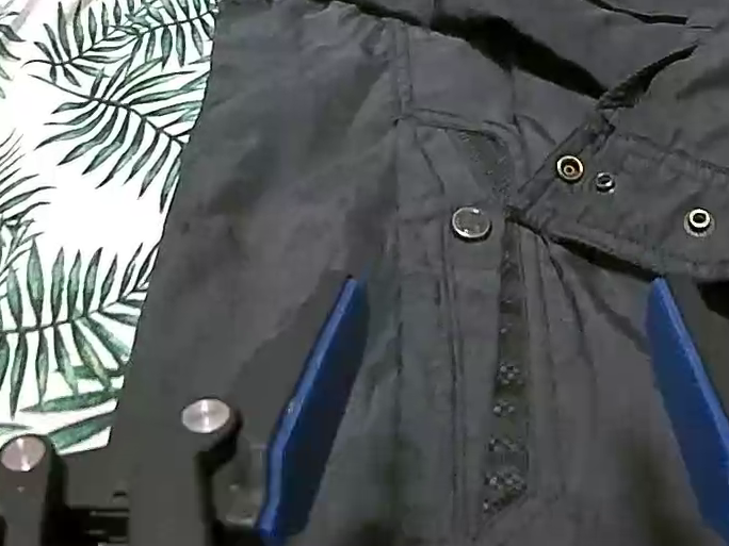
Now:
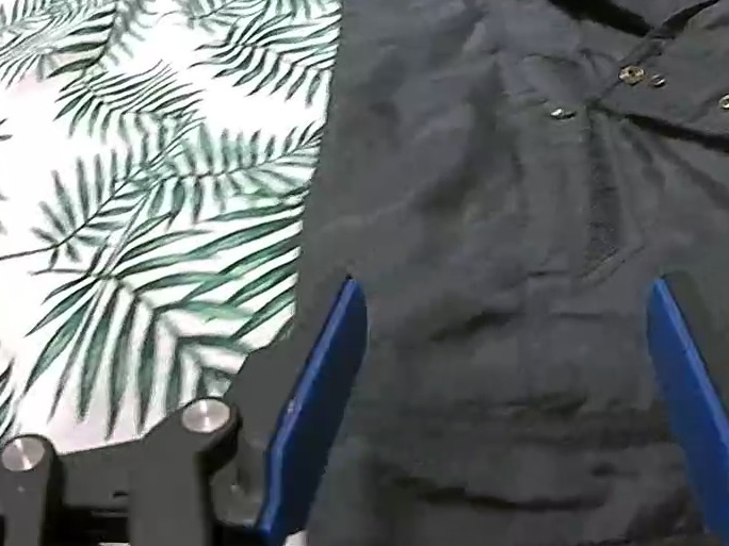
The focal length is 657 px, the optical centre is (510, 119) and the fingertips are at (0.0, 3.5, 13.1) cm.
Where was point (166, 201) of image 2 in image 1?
out of view
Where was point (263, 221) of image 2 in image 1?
[82, 418]
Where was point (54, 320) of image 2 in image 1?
out of view
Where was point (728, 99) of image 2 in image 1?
[698, 215]
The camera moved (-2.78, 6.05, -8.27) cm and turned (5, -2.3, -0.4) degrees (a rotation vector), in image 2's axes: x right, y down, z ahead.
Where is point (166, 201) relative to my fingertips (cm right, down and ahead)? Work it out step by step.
In image 1: out of view, so can't triangulate
Estimated depth ~ 23.0 cm
Right of the camera ~ -13.4 cm
Down from the camera ~ 3.2 cm
From the fingertips = (right, down, depth) - fingertips = (-13.4, 3.2, 23.0) - (0.0, 3.5, 13.1) = (-13.4, -0.3, 9.9) cm
Between the fingers? no
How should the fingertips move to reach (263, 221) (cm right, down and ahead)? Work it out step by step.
In image 1: (82, 418)
Lens distortion: too large to triangulate
Estimated depth ~ 22.6 cm
Right of the camera ~ -9.0 cm
Down from the camera ~ 3.7 cm
From the fingertips = (right, down, depth) - fingertips = (-9.0, 3.7, 22.6) - (0.0, 3.5, 13.1) = (-9.0, 0.2, 9.5) cm
Between the fingers? no
